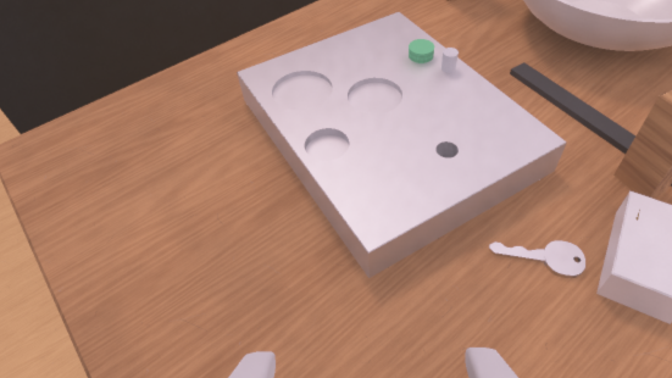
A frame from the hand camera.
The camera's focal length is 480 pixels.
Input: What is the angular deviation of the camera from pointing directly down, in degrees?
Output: 39
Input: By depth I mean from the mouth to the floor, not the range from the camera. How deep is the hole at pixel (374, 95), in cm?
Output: 0.4
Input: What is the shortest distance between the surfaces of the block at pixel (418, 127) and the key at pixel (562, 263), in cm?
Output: 2.1
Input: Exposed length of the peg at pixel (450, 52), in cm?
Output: 1.4
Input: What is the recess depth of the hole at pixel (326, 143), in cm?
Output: 0.6
